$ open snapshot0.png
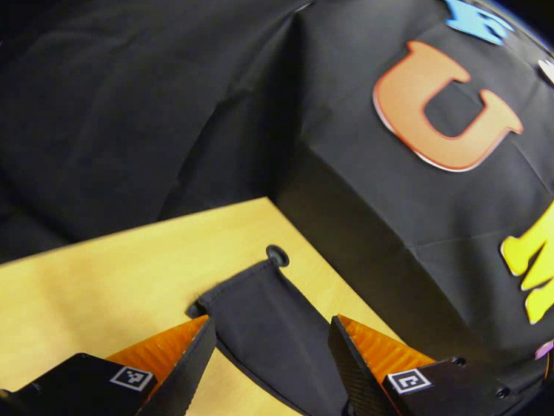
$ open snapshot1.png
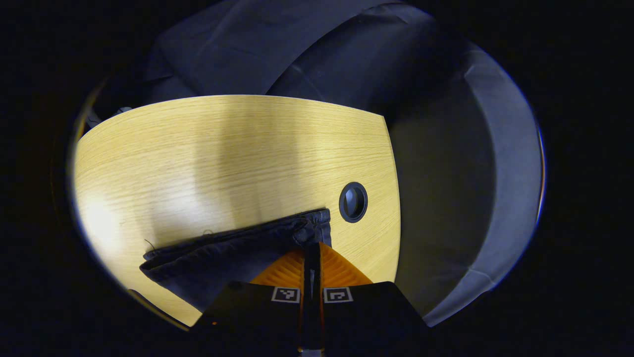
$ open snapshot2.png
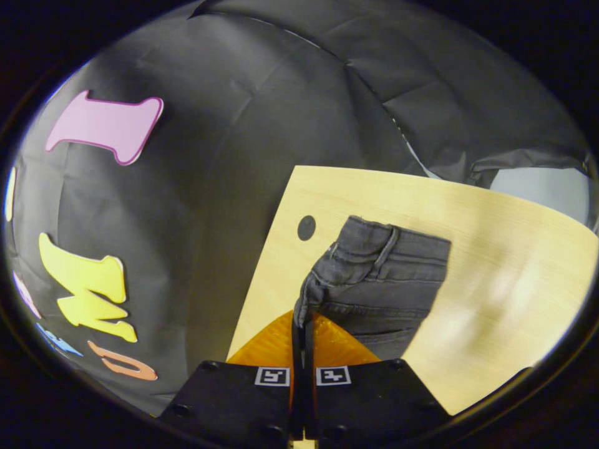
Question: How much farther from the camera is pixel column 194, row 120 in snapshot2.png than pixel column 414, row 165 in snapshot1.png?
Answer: 5 centimetres.

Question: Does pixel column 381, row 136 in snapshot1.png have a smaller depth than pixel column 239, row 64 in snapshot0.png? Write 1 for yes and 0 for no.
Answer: 1

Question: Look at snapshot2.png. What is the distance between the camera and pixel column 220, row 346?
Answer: Approx. 55 centimetres.

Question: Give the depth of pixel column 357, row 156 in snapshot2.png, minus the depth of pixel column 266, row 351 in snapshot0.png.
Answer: 27 centimetres.

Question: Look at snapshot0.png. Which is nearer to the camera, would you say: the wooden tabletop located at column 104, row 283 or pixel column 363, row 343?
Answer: Pixel column 363, row 343.

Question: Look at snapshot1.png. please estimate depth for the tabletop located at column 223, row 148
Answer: Approx. 12 centimetres.

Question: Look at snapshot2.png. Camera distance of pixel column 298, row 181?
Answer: Approx. 48 centimetres.

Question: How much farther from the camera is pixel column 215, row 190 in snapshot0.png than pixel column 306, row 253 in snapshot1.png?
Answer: 51 centimetres.

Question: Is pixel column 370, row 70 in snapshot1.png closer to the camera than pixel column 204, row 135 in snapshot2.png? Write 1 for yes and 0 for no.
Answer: 1

